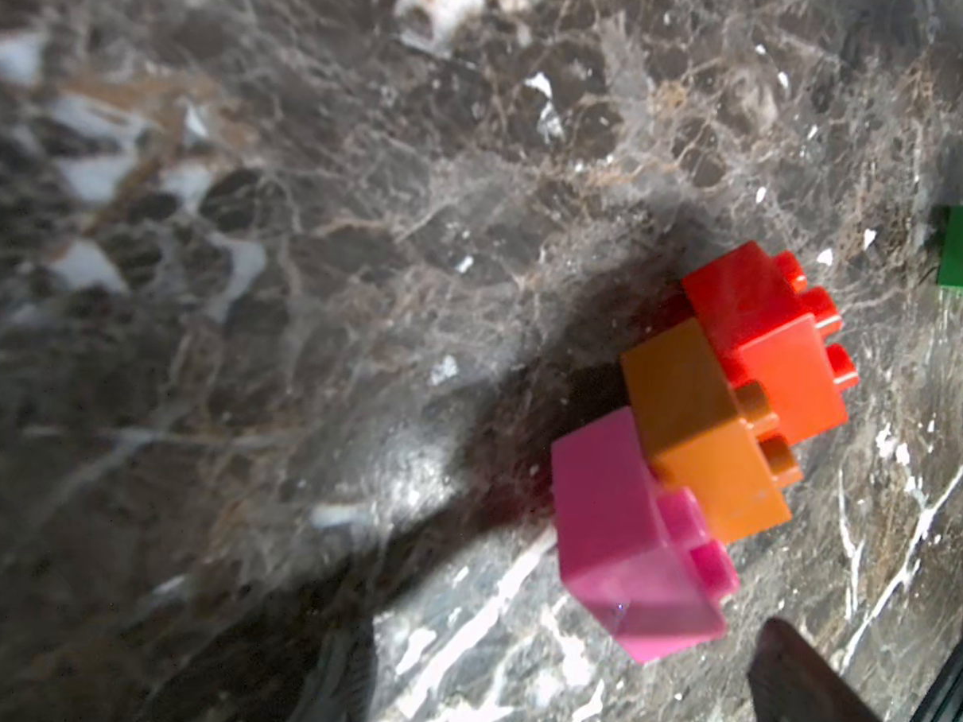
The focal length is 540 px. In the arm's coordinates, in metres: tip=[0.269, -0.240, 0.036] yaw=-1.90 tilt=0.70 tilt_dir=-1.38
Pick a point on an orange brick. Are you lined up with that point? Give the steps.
Orange brick: at (703, 447)
Spot straight below the gripper: (492, 585)
Offset right in the picture ≈ 0.025 m
Offset up in the picture ≈ 0.033 m
Picture right, in the arm's axes = (cos(yaw), sin(yaw)) = (cos(-1.90), sin(-1.90)) = (-0.323, -0.946)
Picture up, in the arm's axes = (-sin(yaw), cos(yaw)) = (0.946, -0.323)
Move = offset right * picture right + offset up * picture up = 0.025 * (-0.323, -0.946) + 0.033 * (0.946, -0.323) = (0.023, -0.034) m
Goal = tip + move = (0.269, -0.240) + (0.023, -0.034) = (0.292, -0.274) m
Distance to move = sqrt(0.023^2 + (-0.034)^2) = 0.041 m
Lined up (within 0.02 m)? 0.041 >= 0.02, so no
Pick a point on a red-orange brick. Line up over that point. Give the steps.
Red-orange brick: at (769, 339)
Spot straight below the gripper: (492, 585)
Offset right in the picture ≈ 0.044 m
Offset up in the picture ≈ 0.049 m
Picture right, in the arm's axes = (cos(yaw), sin(yaw)) = (cos(-1.90), sin(-1.90)) = (-0.323, -0.946)
Picture up, in the arm's axes = (-sin(yaw), cos(yaw)) = (0.946, -0.323)
Move = offset right * picture right + offset up * picture up = 0.044 * (-0.323, -0.946) + 0.049 * (0.946, -0.323) = (0.032, -0.057) m
Goal = tip + move = (0.269, -0.240) + (0.032, -0.057) = (0.301, -0.297) m
Distance to move = sqrt(0.032^2 + (-0.057)^2) = 0.065 m
Already lined up (within 0.02 m)? 0.065 >= 0.02, so no
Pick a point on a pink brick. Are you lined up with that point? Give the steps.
Pink brick: at (627, 564)
Spot straight below the gripper: (492, 585)
Offset right in the picture ≈ 0.007 m
Offset up in the picture ≈ 0.017 m
Picture right, in the arm's axes = (cos(yaw), sin(yaw)) = (cos(-1.90), sin(-1.90)) = (-0.323, -0.946)
Picture up, in the arm's axes = (-sin(yaw), cos(yaw)) = (0.946, -0.323)
Move = offset right * picture right + offset up * picture up = 0.007 * (-0.323, -0.946) + 0.017 * (0.946, -0.323) = (0.014, -0.012) m
Goal = tip + move = (0.269, -0.240) + (0.014, -0.012) = (0.283, -0.252) m
Distance to move = sqrt(0.014^2 + (-0.012)^2) = 0.018 m
Lined up (within 0.02 m)? 0.018 < 0.02, so yes
